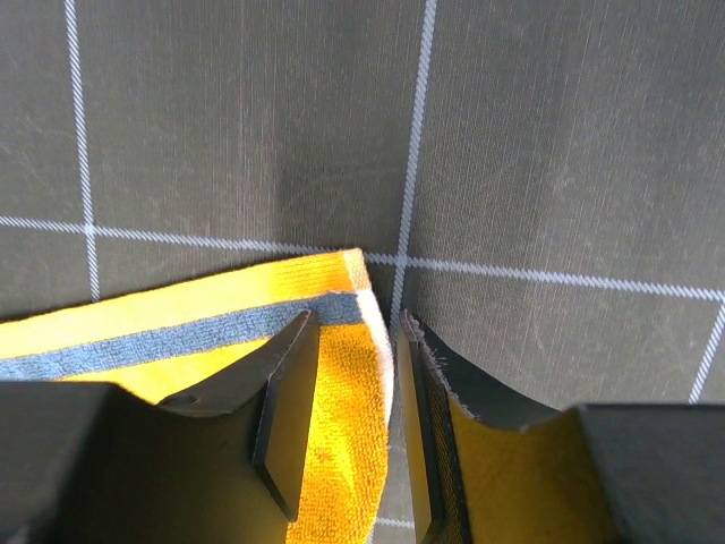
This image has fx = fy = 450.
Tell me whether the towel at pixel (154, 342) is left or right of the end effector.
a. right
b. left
b

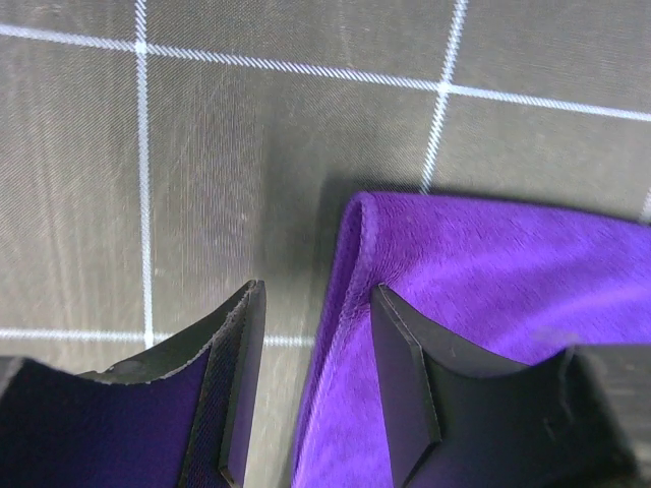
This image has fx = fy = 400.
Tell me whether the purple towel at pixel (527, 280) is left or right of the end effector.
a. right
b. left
a

